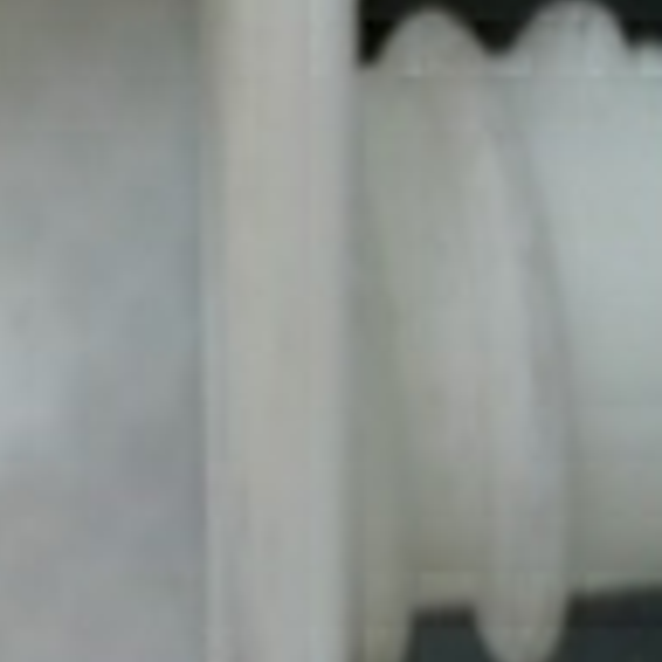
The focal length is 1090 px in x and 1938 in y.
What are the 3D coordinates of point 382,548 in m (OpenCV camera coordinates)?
(0.003, 0.007, 0.067)

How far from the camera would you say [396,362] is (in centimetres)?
6.6

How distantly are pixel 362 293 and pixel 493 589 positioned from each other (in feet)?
0.045

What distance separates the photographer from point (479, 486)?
68 millimetres

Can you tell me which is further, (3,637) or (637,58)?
(3,637)

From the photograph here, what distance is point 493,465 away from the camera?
0.068 meters

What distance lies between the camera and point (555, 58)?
0.074m

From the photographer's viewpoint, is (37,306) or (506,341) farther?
(37,306)

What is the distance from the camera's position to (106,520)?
0.334 feet

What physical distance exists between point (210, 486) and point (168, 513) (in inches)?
0.42

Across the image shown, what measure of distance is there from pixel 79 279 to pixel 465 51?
41 millimetres

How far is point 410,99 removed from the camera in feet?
0.230

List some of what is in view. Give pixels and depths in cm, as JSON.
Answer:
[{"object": "ribbed white knob", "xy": [568, 334], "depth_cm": 6.9}]

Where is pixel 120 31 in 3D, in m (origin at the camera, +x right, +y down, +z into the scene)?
(-0.018, -0.015, 0.092)

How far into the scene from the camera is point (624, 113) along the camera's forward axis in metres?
0.073

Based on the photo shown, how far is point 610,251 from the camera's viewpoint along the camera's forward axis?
0.070 m
